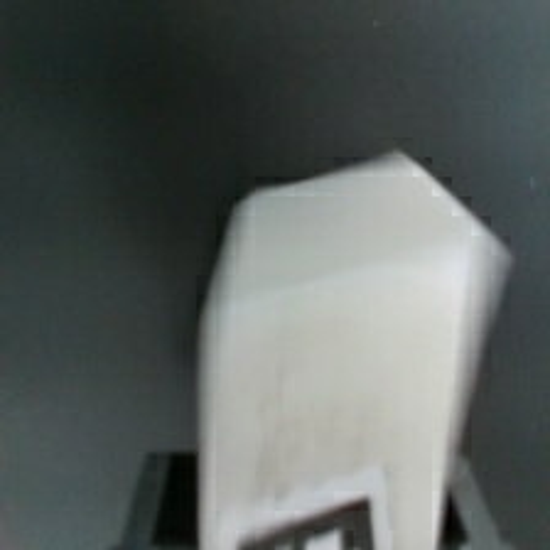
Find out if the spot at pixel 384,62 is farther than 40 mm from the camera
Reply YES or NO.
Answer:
YES
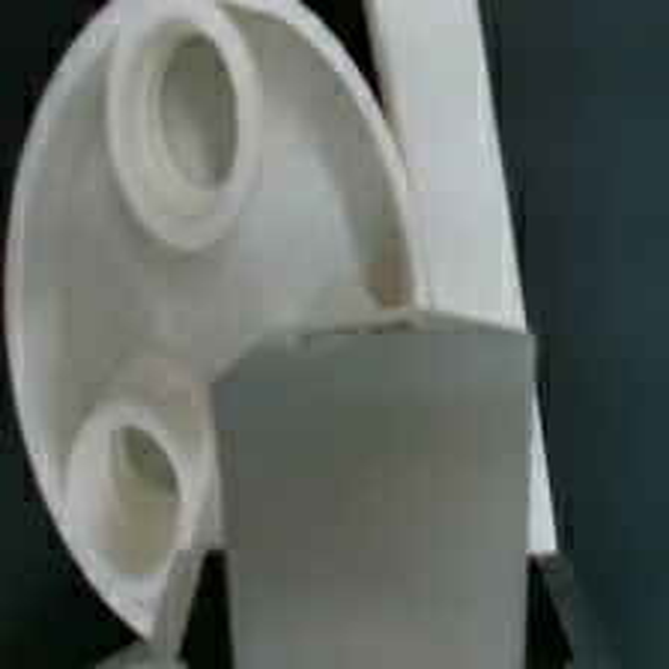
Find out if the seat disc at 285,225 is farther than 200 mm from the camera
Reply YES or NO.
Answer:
NO
